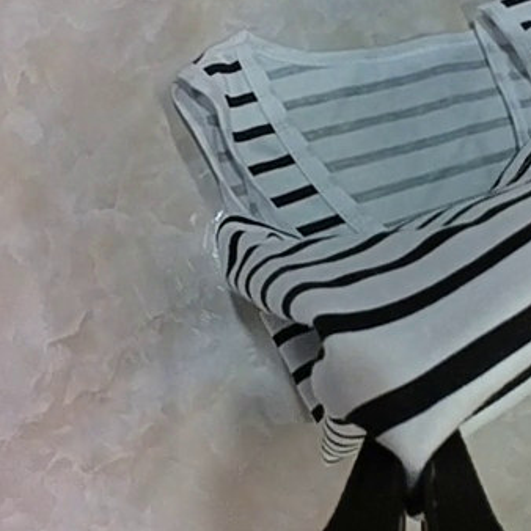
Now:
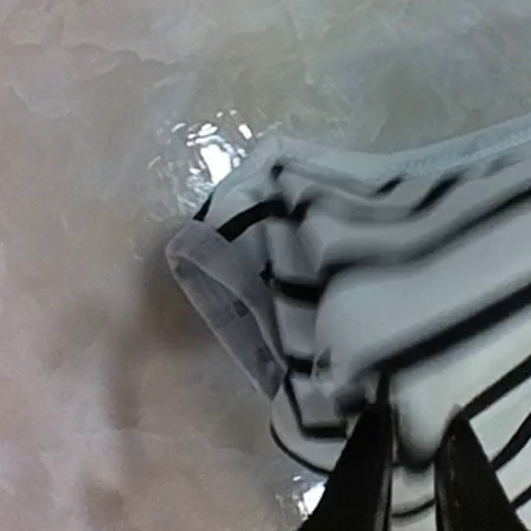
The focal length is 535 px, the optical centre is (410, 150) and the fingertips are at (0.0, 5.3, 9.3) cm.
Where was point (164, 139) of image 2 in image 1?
[150, 38]
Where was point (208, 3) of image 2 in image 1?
out of view
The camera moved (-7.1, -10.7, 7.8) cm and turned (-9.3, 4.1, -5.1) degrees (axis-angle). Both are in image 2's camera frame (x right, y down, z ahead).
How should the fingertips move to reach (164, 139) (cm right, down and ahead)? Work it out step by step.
Same point in image 1: (150, 38)
Lens distortion: too large to triangulate
Depth ≈ 15.2 cm
Right of the camera ≈ -7.6 cm
Down from the camera ≈ -0.4 cm
From the fingertips = (right, down, depth) − fingertips = (-7.6, -0.4, 15.2) − (0.0, 5.3, 9.3) = (-7.6, -5.7, 5.9) cm
Between the fingers? no
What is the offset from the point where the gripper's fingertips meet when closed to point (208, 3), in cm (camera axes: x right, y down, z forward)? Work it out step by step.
Same point in image 1: out of view, so can't triangulate
Depth ≈ 16.2 cm
Right of the camera ≈ -6.6 cm
Down from the camera ≈ -4.8 cm
From the fingertips = (right, down, depth) − fingertips = (-6.6, -4.8, 16.2) − (0.0, 5.3, 9.3) = (-6.6, -10.1, 6.9) cm
Between the fingers? no
